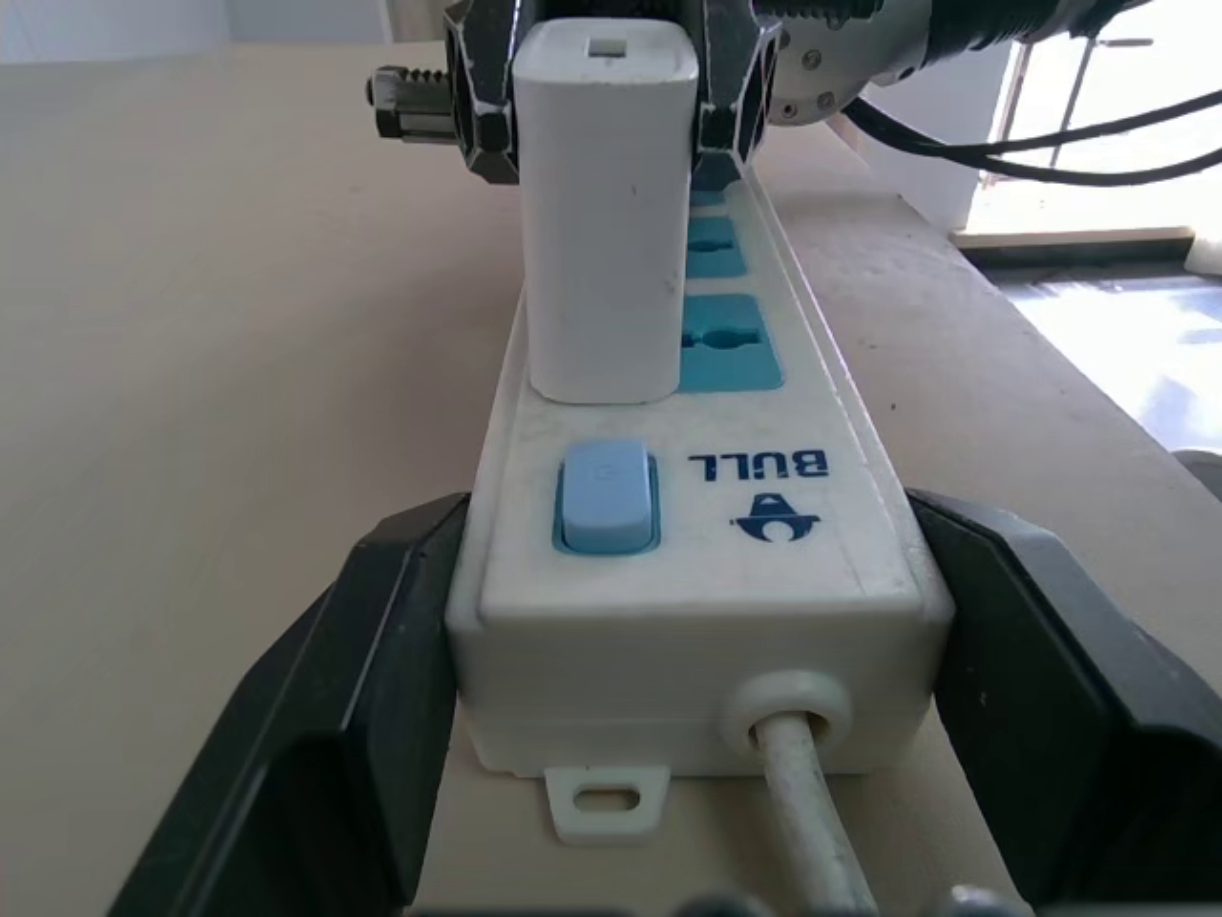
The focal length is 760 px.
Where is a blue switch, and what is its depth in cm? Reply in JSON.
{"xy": [604, 495], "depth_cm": 9.2}
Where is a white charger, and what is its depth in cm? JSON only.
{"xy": [604, 209], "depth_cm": 9.4}
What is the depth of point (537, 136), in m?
0.088
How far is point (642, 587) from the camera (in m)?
0.084
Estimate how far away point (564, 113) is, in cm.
8.6
